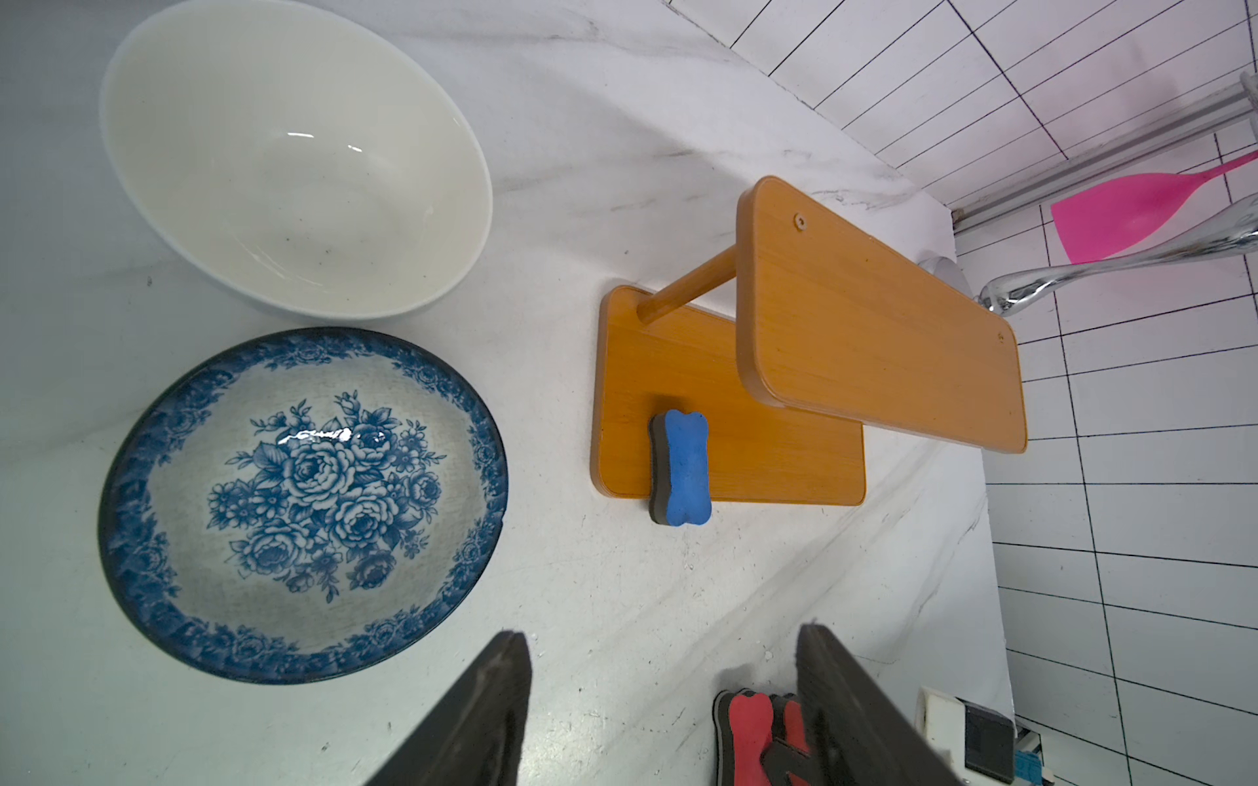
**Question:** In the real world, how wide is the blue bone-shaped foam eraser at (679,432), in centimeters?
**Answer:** 3.6

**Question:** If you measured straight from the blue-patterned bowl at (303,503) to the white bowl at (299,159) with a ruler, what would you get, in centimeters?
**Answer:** 15.2

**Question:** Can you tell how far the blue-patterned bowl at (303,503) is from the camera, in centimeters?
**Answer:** 19.2

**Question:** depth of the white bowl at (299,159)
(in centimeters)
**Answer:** 21.1

